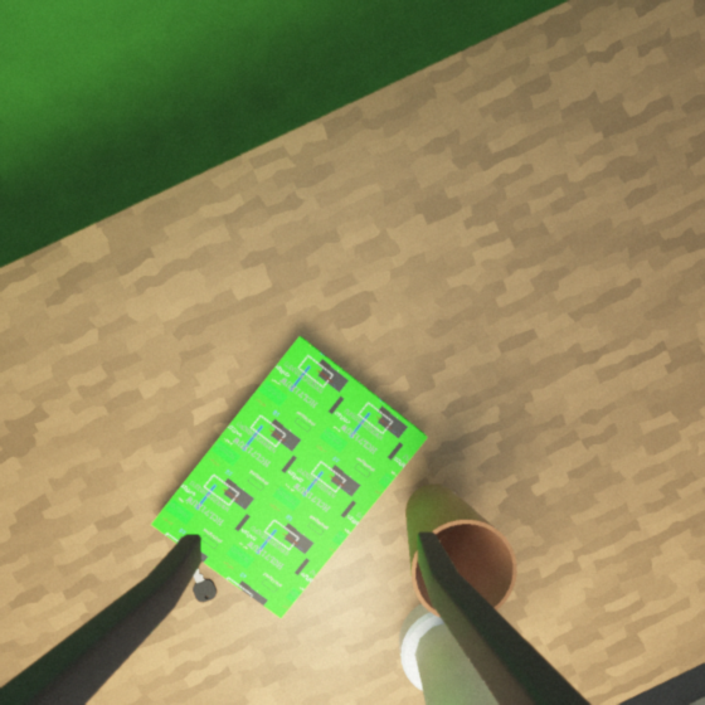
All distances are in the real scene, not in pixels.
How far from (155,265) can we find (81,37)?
0.293 m

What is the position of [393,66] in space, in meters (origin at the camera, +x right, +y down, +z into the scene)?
(0.078, -0.549, 0.835)

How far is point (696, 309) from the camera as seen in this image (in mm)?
423

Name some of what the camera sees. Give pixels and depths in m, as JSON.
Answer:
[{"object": "cup", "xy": [461, 543], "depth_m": 0.403}, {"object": "book", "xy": [291, 477], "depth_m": 0.402}, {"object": "key", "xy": [203, 588], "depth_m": 0.421}]

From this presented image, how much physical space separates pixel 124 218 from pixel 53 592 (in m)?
0.362

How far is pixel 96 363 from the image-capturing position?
0.405 meters

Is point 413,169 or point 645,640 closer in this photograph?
point 413,169

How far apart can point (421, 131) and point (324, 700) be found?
56.2 centimetres

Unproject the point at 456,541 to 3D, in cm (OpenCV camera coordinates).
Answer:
(9.8, 17.8, 40.9)

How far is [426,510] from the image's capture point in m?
0.364

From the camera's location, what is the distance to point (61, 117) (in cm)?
57.2

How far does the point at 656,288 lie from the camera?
0.420 m

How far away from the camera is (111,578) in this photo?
1.377 feet

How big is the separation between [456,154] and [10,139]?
22.60 inches

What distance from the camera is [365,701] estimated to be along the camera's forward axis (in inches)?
17.26

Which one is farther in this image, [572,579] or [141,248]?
[572,579]

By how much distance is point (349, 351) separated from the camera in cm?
41.3

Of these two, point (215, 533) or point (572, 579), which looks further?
point (572, 579)
